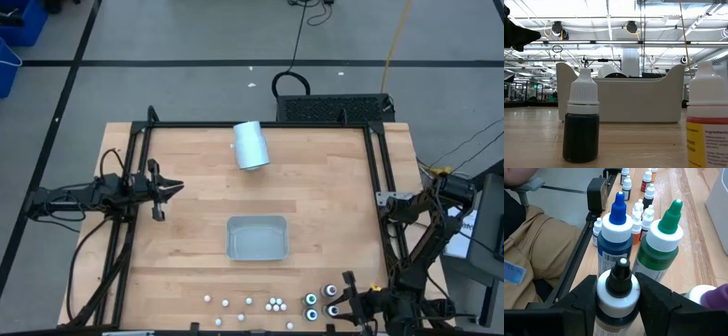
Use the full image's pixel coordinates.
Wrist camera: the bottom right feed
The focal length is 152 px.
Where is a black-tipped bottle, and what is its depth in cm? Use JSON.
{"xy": [618, 286], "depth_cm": 8.3}
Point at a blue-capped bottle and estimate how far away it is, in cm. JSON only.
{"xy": [616, 237], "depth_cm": 12.9}
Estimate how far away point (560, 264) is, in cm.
53.7
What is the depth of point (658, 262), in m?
0.134
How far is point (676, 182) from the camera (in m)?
0.382
